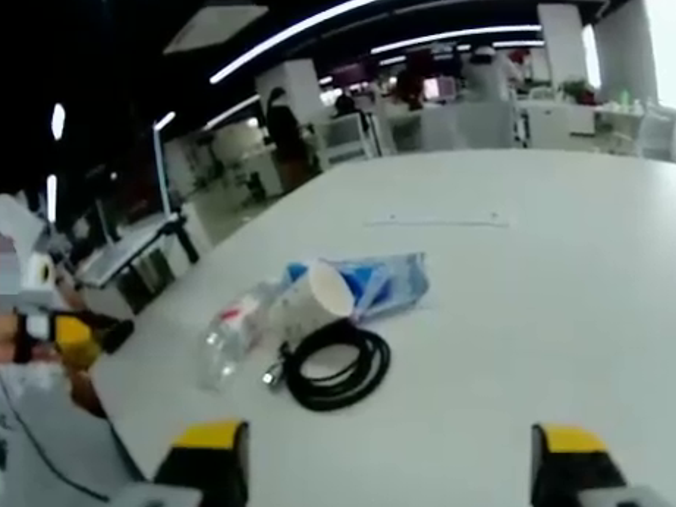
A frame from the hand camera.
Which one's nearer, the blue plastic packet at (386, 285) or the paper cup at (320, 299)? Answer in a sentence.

The paper cup is the nearer one.

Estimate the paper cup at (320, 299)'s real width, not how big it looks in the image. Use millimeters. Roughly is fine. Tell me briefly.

About 55mm.

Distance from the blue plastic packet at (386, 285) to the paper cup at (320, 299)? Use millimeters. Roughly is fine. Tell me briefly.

roughly 120mm

